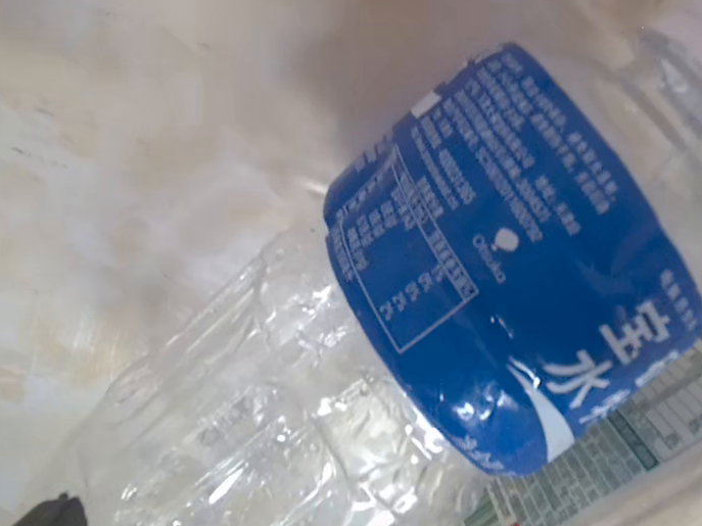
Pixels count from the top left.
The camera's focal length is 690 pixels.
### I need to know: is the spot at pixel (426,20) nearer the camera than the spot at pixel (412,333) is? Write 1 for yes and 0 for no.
0

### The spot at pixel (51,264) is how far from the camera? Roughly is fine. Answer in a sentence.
The estimated depth of the spot at pixel (51,264) from the camera is 0.18 metres.

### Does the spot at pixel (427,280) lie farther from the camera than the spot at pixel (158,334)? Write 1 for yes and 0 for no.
0

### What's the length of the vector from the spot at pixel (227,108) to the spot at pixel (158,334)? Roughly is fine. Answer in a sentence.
The distance from the spot at pixel (227,108) to the spot at pixel (158,334) is 0.06 metres.

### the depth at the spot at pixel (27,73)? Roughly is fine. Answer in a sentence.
The spot at pixel (27,73) sits 0.16 metres from the camera.

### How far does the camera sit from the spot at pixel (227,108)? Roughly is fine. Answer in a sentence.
The estimated depth of the spot at pixel (227,108) from the camera is 0.16 metres.

